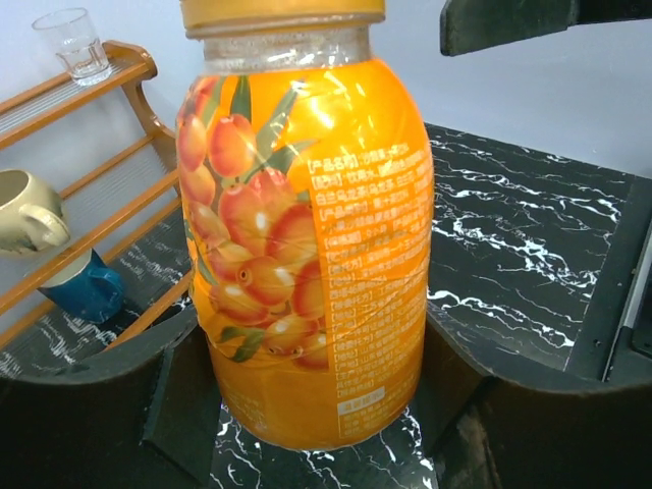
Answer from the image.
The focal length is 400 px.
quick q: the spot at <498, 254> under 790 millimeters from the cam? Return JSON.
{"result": true}
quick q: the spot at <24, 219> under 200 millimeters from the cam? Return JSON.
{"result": false}
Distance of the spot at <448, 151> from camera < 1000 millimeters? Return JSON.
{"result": true}
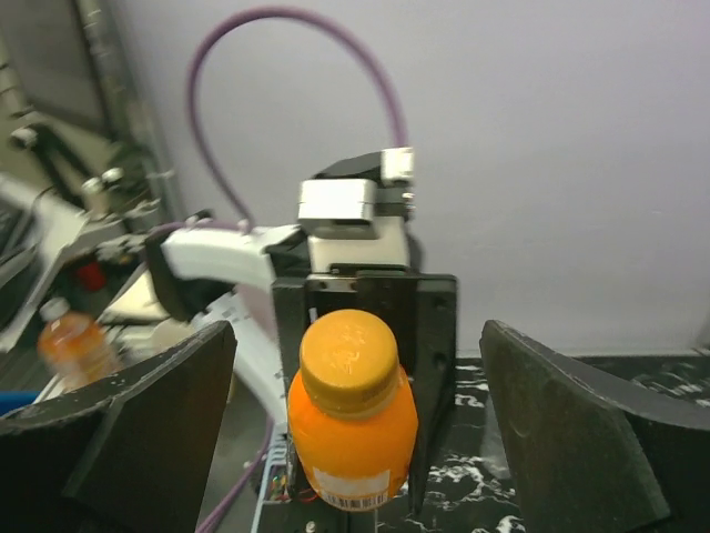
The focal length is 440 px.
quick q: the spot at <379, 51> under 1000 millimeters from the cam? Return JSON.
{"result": true}
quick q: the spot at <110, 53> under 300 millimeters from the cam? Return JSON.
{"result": false}
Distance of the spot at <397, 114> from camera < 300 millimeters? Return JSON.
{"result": false}
